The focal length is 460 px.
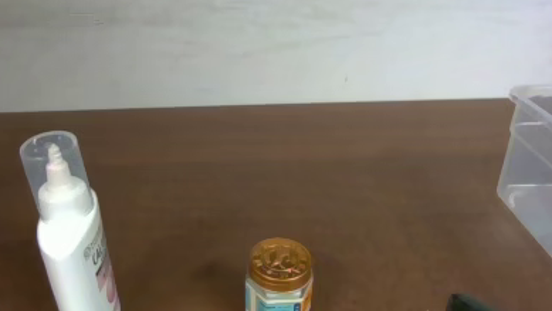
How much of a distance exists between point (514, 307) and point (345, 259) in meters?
0.116

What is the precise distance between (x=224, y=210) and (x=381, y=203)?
0.143 m

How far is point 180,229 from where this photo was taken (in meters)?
0.392

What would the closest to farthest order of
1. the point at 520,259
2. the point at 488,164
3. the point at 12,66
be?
the point at 520,259 < the point at 488,164 < the point at 12,66

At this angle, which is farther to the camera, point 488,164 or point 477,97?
point 477,97

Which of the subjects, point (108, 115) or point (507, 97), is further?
point (507, 97)

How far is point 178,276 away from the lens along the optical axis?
1.123 feet

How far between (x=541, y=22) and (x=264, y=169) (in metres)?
0.406

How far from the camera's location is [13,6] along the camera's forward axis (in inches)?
20.92

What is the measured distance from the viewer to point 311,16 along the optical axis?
0.576 metres

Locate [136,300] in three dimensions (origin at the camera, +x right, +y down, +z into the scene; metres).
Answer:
(-0.100, 0.104, 0.319)

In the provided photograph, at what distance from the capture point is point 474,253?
0.381m

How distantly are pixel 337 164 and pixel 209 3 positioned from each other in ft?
0.815

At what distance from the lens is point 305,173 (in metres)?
0.476

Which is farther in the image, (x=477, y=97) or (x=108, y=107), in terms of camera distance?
(x=477, y=97)

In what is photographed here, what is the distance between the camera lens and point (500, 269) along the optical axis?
36.6cm

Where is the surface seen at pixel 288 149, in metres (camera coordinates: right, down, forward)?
(0.012, -0.006, 0.520)

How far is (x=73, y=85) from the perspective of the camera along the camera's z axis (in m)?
0.589

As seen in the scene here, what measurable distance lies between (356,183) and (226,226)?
0.142 metres

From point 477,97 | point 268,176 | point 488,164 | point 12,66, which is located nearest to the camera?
point 268,176

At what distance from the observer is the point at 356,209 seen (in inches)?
16.80

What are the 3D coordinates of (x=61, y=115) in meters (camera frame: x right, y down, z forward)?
(-0.289, -0.054, 0.592)

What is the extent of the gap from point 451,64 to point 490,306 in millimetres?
378
